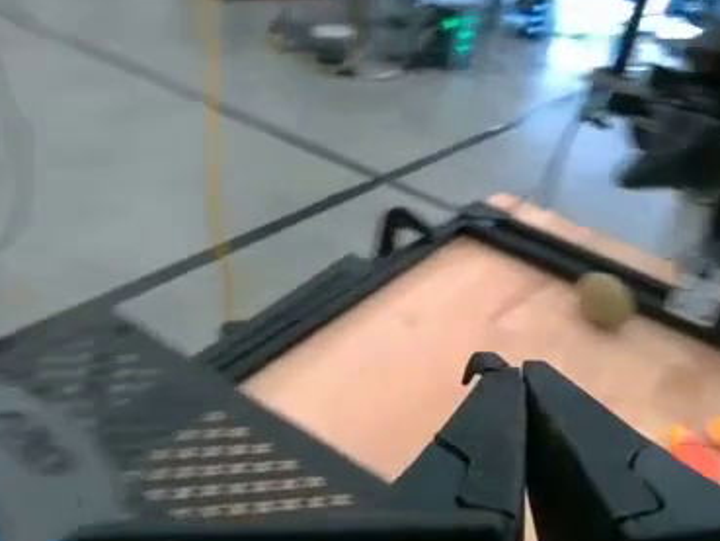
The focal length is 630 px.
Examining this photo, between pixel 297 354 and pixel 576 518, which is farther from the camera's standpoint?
pixel 297 354

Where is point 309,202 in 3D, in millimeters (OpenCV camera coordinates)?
(-209, -295, 2801)

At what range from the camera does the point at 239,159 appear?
3.080m

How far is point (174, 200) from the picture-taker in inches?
104.35

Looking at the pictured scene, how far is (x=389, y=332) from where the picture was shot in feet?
2.077

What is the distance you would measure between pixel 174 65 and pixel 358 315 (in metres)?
3.872

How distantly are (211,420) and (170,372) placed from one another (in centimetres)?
4.1

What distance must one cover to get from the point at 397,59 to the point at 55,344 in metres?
5.056

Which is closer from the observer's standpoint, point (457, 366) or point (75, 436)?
point (75, 436)

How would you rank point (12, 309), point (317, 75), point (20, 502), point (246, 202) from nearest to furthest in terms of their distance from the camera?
point (20, 502) < point (12, 309) < point (246, 202) < point (317, 75)

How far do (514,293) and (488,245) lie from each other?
0.361ft

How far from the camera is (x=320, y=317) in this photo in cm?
62.2

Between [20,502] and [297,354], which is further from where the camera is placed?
[297,354]

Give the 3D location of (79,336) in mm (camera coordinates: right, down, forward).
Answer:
(-149, 36, 366)

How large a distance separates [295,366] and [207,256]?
1.821 meters

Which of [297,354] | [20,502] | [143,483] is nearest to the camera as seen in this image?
[20,502]

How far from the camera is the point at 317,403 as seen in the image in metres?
0.539

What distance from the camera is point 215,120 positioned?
3.470m

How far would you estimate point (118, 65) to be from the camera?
3.953 metres

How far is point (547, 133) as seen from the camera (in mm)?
4119

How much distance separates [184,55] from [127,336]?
169.25 inches

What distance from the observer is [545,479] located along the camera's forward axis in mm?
82

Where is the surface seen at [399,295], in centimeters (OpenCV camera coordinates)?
(4.4, 2.8, 69.1)
